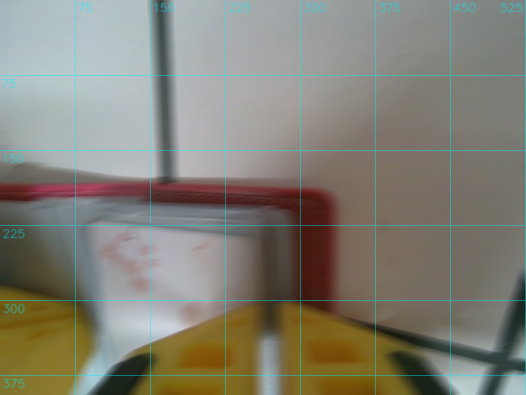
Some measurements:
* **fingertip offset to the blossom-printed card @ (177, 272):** 28 millimeters to the left, 9 millimeters up, 11 millimeters forward
